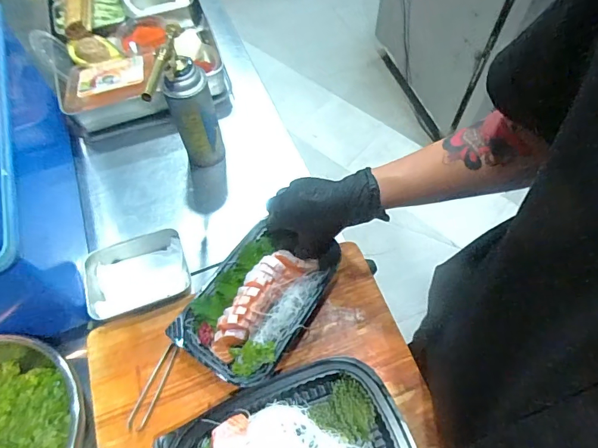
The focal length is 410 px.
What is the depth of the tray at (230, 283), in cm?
51.2
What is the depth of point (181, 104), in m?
0.56
